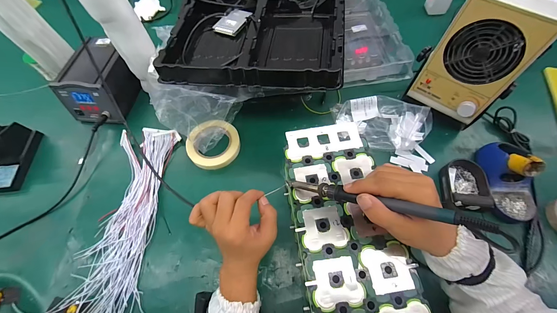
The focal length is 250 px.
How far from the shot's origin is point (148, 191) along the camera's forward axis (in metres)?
0.518

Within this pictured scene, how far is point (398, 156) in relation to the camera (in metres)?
0.544

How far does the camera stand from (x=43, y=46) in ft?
1.757

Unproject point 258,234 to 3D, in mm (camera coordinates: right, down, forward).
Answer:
(-27, 105, 337)

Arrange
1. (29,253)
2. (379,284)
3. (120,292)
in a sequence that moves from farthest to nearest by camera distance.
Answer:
(29,253)
(120,292)
(379,284)

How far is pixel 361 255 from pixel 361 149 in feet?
0.533

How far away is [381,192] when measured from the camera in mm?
278

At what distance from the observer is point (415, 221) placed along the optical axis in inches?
10.56

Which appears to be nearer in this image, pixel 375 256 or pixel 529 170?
pixel 375 256

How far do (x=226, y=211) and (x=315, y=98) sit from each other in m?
0.407

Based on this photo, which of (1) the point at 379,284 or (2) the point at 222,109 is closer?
(1) the point at 379,284

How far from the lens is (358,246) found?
336 millimetres

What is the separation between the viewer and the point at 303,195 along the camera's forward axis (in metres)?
0.374

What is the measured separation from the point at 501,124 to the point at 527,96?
0.558 ft

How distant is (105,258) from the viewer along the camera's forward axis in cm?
46.3

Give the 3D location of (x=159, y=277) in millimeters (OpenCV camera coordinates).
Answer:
(-214, 218, 451)

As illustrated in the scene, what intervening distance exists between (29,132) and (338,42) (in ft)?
2.378

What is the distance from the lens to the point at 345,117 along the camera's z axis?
1.910 feet

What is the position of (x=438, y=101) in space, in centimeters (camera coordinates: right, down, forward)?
(33.8, -11.7, 53.0)

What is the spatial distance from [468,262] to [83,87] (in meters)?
0.755

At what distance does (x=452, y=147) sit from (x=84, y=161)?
2.673 ft

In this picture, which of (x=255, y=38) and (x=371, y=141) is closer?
(x=255, y=38)

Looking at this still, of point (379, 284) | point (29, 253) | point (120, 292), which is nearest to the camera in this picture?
point (379, 284)
